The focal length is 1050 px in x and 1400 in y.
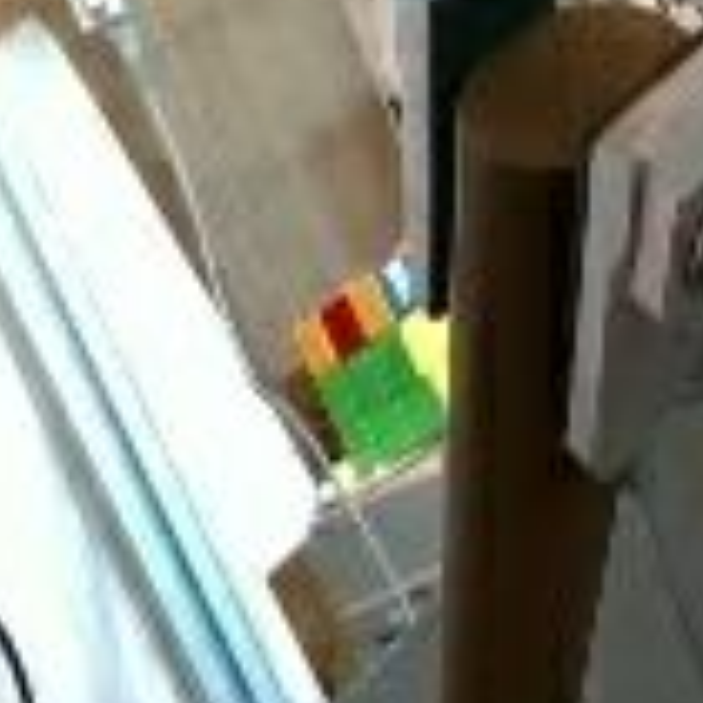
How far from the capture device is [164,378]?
2.047ft

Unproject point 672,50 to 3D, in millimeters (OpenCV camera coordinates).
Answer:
(40, -28, 131)

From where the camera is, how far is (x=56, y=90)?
0.63 meters

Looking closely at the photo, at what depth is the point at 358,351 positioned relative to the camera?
1401 millimetres

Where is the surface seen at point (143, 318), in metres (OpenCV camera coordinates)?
(-0.117, -0.012, 0.625)

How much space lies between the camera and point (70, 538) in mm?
602

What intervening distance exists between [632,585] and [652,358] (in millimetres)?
525

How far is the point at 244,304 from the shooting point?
3.11 meters

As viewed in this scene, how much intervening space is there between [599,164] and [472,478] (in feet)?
0.16

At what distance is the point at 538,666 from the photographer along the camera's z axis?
16.3cm

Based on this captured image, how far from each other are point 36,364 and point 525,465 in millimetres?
500

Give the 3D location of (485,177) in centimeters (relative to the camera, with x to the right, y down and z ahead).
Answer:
(1.6, -1.5, 12.2)

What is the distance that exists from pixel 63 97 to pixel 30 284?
0.08 m

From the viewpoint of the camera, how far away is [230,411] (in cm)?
63.9

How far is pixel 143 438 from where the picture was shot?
609mm

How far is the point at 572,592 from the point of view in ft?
0.51
